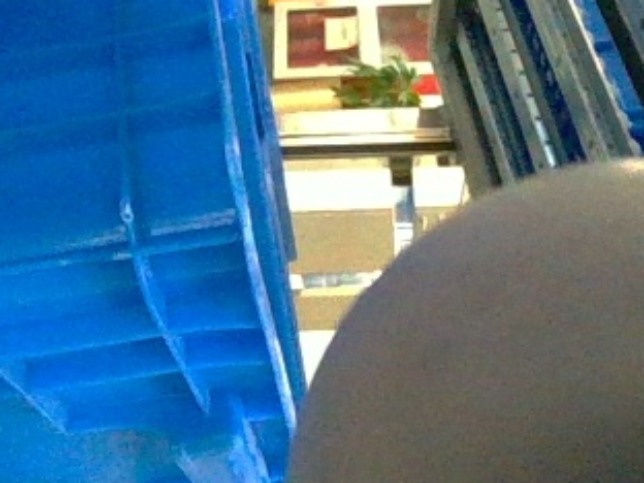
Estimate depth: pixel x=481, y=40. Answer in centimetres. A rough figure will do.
roughly 106 cm
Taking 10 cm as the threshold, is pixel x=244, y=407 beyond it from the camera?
yes
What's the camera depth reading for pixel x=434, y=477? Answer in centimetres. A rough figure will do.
roughly 7 cm
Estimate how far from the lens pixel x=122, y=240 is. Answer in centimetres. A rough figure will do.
roughly 20 cm
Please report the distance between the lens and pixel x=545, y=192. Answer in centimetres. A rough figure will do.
roughly 8 cm
